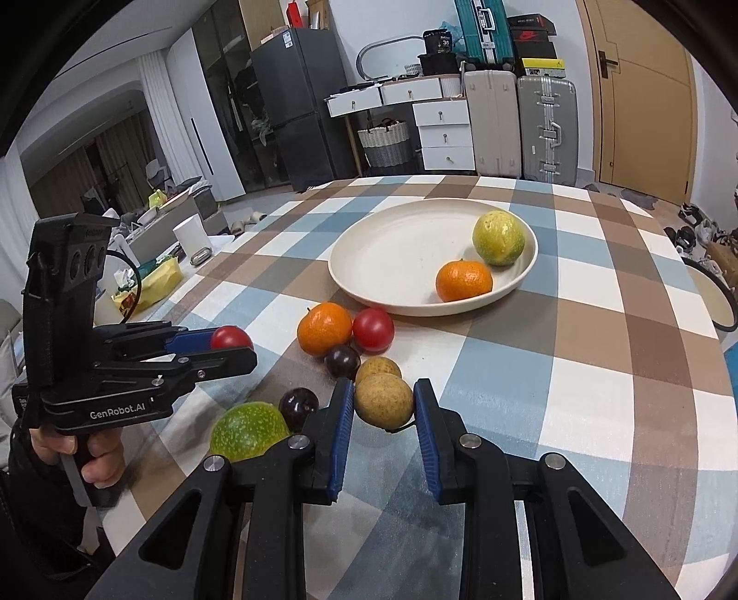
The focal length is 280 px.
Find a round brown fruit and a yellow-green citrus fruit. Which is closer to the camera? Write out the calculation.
Round brown fruit: at (383, 401), depth ≈ 10.6 cm
Yellow-green citrus fruit: at (498, 237), depth ≈ 21.2 cm
Compare the depths: 10.6 < 21.2
Closer to the camera: round brown fruit
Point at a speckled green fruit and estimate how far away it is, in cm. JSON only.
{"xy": [246, 429], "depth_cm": 12.6}
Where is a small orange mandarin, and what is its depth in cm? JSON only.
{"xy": [463, 281], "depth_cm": 18.7}
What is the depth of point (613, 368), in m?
0.142
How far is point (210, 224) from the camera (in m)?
1.587
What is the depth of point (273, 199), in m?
2.633
